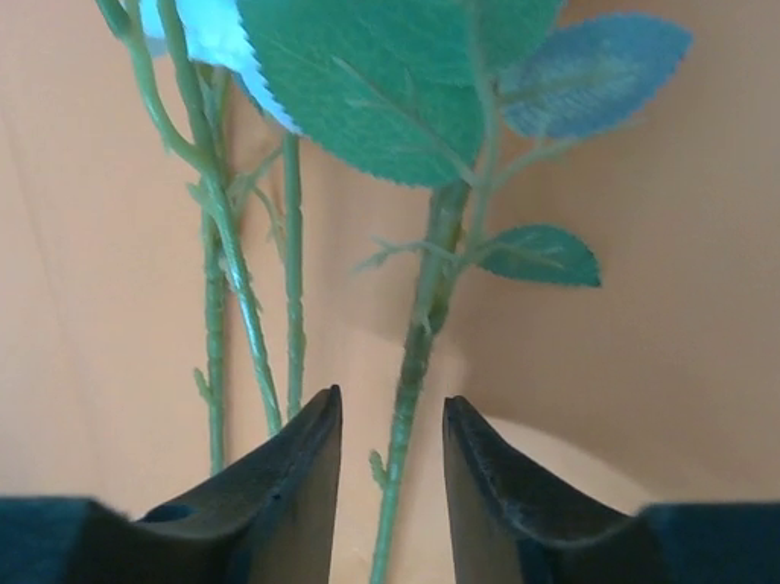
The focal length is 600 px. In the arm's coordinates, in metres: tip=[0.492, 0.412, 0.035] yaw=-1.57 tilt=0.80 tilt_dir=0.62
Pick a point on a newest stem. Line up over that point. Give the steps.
Newest stem: pixel (411, 377)
Going straight down, the gripper lands at: (412, 393)
Offset right in the image ≈ 0.000 m
Offset up in the image ≈ 0.005 m
Image right, in the arm's axes = (cos(yaw), sin(yaw)) = (cos(-1.57), sin(-1.57)) = (0.001, -1.000)
Image up, in the arm's axes = (-sin(yaw), cos(yaw)) = (1.000, 0.001)
Move = offset right × image right + offset up × image up = 0.000 × (0.001, -1.000) + 0.005 × (1.000, 0.001) = (0.005, 0.000) m
Target = tip + move = (0.492, 0.412) + (0.005, 0.000) = (0.497, 0.412) m
Distance to move = √(0.005² + 0.000²) = 0.005 m
Lined up to begin with (within 0.02 m)? 0.005 < 0.02, so yes
